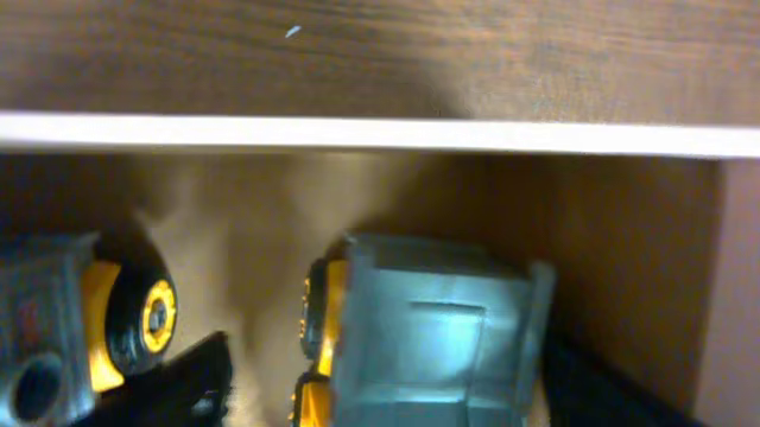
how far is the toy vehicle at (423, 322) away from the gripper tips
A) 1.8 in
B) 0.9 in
B
